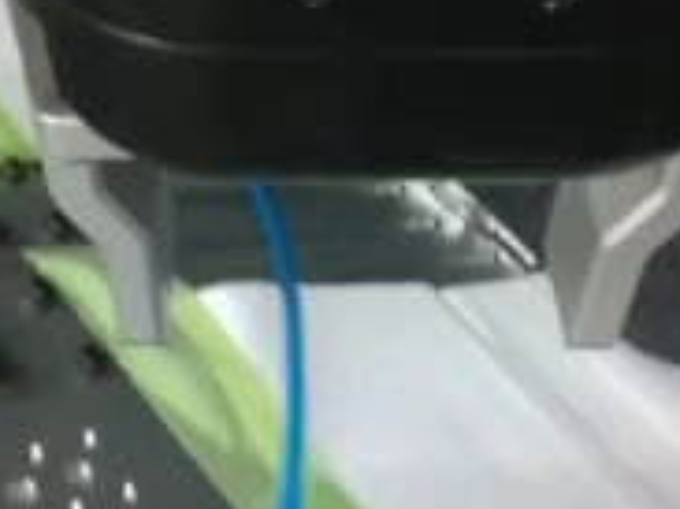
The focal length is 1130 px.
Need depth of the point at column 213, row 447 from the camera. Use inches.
~13.7 inches
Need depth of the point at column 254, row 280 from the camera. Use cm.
~44.5 centimetres
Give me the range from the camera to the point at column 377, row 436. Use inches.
~16.1 inches
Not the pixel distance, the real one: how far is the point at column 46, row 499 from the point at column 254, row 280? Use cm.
~16.8 centimetres
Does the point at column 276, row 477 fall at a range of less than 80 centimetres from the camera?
Yes
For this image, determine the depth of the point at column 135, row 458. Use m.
~0.323 metres
